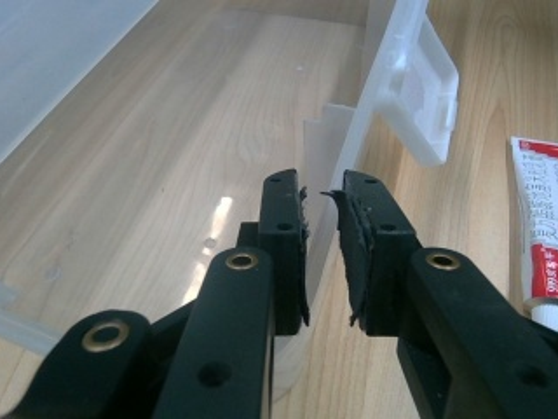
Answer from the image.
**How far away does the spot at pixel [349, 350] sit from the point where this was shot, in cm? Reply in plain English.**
The depth is 18.1 cm.

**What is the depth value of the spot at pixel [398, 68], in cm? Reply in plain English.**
I'd say 15.0 cm.

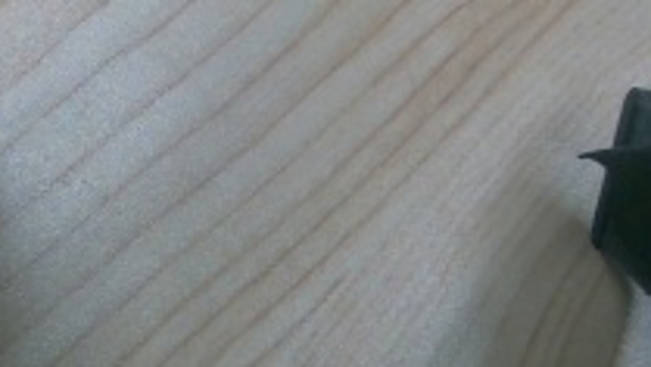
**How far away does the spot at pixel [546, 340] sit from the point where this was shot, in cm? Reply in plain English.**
The depth is 9.9 cm.

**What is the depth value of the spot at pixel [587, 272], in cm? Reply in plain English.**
I'd say 10.3 cm.

